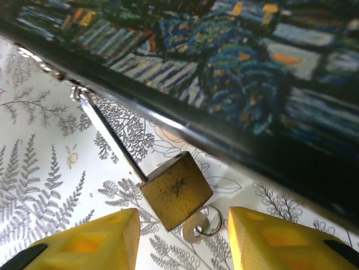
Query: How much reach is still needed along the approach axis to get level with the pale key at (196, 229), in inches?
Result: 0.5 in
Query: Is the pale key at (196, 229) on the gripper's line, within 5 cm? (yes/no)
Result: yes
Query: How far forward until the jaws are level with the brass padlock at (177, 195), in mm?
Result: 6 mm
